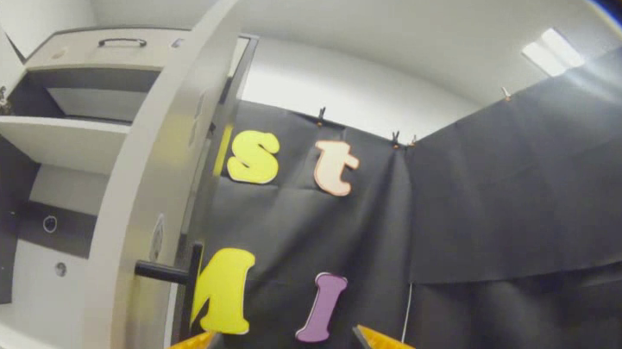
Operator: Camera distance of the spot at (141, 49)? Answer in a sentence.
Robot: The spot at (141, 49) appears at a camera distance of 39.8 centimeters.
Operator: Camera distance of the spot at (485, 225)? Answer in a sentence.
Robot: The spot at (485, 225) appears at a camera distance of 70.9 centimeters.
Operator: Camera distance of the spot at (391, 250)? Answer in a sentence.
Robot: The spot at (391, 250) appears at a camera distance of 91.4 centimeters.
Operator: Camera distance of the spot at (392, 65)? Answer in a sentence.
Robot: The spot at (392, 65) appears at a camera distance of 172.3 centimeters.
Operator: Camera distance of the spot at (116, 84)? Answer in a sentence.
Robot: The spot at (116, 84) appears at a camera distance of 42.5 centimeters.
